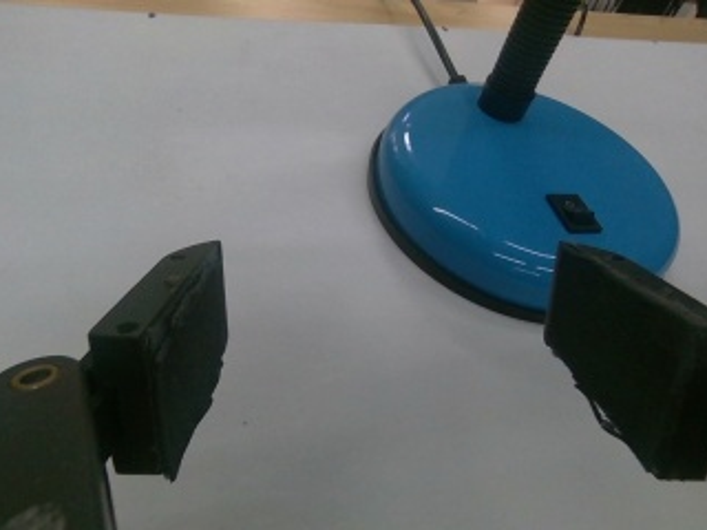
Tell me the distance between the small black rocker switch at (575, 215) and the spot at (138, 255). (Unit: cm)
approx. 16.9 cm

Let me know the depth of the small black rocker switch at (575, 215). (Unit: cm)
approx. 19.2 cm

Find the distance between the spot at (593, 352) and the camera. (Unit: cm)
approx. 8.8 cm

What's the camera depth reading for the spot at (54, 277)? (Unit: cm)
approx. 16.1 cm

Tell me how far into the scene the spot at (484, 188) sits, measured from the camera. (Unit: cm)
approx. 19.7 cm

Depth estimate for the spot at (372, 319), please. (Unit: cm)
approx. 17.6 cm

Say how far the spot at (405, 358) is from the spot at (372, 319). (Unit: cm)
approx. 1.9 cm

